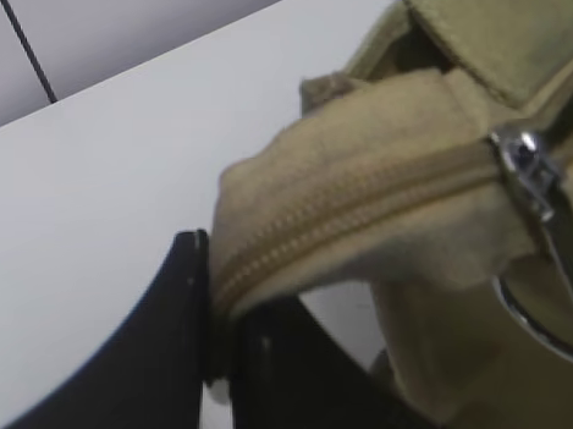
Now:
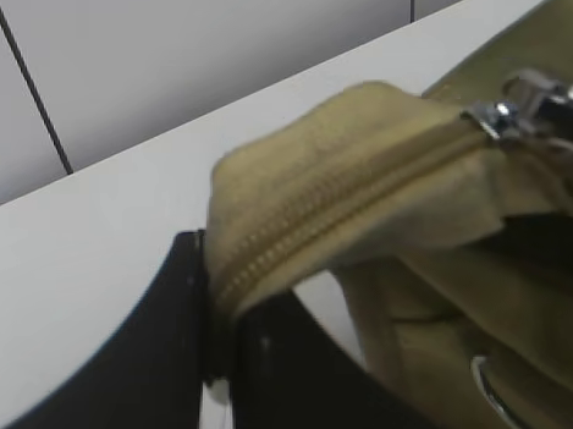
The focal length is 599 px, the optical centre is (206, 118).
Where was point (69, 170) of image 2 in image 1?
[51, 97]
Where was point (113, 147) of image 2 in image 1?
[98, 75]
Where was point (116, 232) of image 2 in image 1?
[103, 160]
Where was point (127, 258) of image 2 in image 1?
[115, 186]
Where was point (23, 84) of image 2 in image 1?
out of view
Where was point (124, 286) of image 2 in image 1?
[111, 214]
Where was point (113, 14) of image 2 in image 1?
out of view
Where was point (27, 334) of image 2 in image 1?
[12, 263]
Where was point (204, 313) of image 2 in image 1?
on the gripper
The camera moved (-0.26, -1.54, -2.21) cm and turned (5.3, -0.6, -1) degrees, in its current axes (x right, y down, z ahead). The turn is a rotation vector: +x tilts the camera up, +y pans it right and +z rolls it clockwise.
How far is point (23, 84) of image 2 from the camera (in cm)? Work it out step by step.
In image 1: out of view, so can't triangulate
Depth ≈ 45.4 cm
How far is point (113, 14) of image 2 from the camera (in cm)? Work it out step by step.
In image 1: out of view, so can't triangulate
Depth ≈ 46.6 cm
